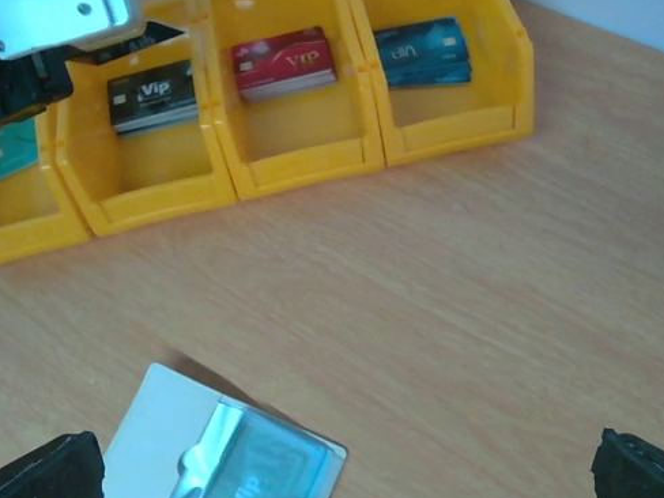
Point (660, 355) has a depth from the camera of 37.1 centimeters.
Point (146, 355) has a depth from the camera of 41.8 centimeters.
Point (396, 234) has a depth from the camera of 43.2 centimeters.
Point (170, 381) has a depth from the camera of 38.7 centimeters.
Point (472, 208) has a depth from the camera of 43.3 centimeters.
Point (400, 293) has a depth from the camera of 41.3 centimeters.
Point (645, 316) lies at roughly 38.3 centimeters from the camera.
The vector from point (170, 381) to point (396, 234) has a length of 20.6 centimeters.
